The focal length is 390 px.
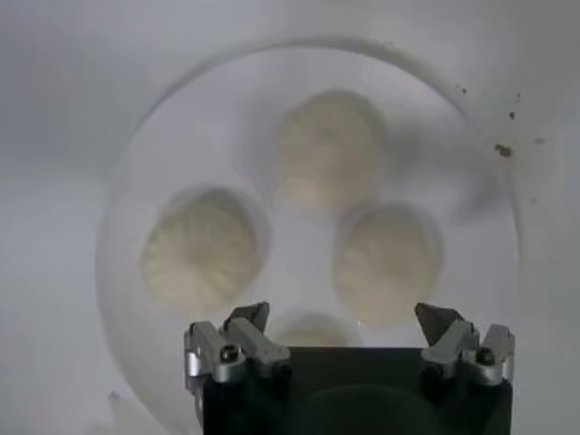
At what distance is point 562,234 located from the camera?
29.8 centimetres

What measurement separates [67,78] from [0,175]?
9.2 centimetres

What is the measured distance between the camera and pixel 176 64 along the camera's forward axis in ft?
1.022

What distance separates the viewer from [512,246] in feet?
0.956

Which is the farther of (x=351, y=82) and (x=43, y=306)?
(x=43, y=306)

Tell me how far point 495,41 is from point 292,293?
26.0 centimetres

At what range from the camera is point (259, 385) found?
0.140 metres

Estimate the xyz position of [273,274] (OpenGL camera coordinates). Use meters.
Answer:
(-0.012, -0.045, -0.309)

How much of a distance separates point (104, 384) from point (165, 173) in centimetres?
17.6

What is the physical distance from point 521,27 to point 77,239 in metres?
0.393

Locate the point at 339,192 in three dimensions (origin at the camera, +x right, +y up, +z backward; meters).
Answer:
(0.040, 0.020, -0.303)

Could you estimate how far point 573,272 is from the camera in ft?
0.978

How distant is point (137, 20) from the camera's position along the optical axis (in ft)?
1.025

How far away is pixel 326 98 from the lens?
294mm

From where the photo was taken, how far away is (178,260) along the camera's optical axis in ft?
1.014

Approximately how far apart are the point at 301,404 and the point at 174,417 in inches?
8.99

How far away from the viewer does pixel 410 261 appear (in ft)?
0.992

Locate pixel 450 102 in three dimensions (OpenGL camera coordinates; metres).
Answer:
(0.130, 0.093, -0.300)

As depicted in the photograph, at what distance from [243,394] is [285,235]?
17.8 cm

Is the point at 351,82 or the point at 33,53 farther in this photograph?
the point at 33,53

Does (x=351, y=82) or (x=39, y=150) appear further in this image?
(x=39, y=150)
